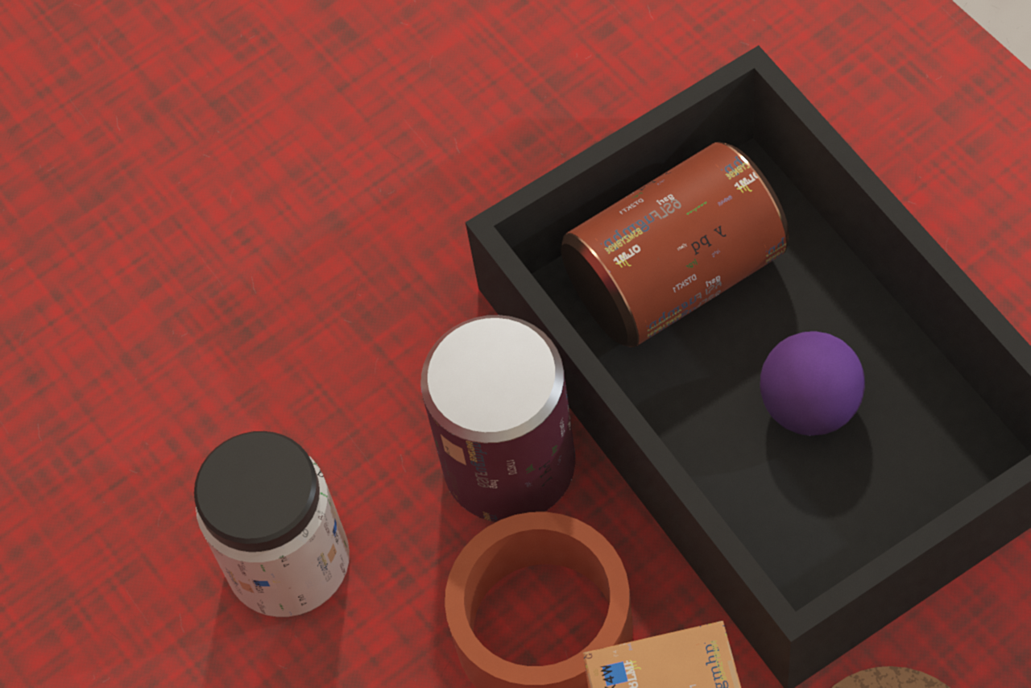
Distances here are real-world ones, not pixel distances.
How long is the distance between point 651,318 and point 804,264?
115 mm

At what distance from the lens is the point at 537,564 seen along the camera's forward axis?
121.2 centimetres

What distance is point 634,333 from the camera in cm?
122.5

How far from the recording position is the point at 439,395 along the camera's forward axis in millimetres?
1143

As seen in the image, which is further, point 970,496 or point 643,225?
point 643,225

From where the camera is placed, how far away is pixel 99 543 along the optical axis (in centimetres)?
124.1

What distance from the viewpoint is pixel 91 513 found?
1250 mm

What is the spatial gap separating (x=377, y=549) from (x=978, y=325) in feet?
1.14

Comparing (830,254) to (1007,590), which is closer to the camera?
(1007,590)

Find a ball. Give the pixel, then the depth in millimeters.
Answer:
(812, 383), 1188 millimeters

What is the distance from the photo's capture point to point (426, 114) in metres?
1.36

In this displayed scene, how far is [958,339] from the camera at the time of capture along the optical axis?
1217 mm

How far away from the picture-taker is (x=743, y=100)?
4.219 feet

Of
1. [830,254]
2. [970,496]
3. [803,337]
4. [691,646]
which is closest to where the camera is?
[691,646]

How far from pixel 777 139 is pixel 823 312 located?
10.7cm

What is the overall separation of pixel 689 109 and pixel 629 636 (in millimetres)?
301

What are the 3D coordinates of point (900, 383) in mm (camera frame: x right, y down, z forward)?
(215, 22, 1243)

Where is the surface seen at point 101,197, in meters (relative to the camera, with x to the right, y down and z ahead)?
(-0.251, -0.089, 1.350)
